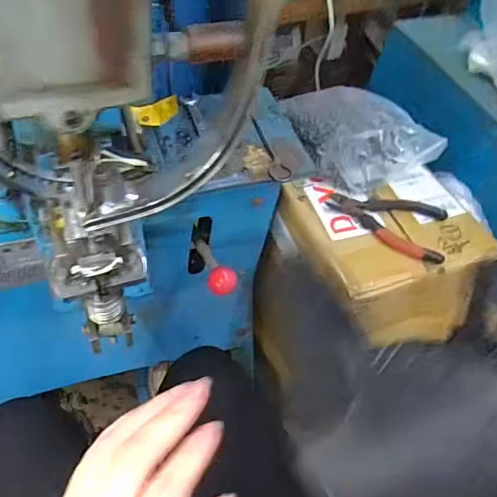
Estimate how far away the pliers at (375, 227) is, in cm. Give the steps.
Edge pixels: (325, 202), (444, 260)
Physical size parallel to the image plane ≈ 17.3 cm
Apparent size = √((444 − 325)² + (260 − 202)²) = 132 px
Focal length ≈ 460 px
Distance = focal length × physical size ÷ apparent size = 460 × 17.3 ÷ 132 = 60.3 cm
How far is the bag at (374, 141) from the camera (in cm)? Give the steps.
Edge pixels: (299, 138), (446, 139)
Physical size parallel to the image plane ≈ 21.1 cm
Apparent size = √((446 − 299)² + (139 − 138)²) = 147 px
Distance = focal length × physical size ÷ apparent size = 460 × 21.1 ÷ 147 = 66.0 cm
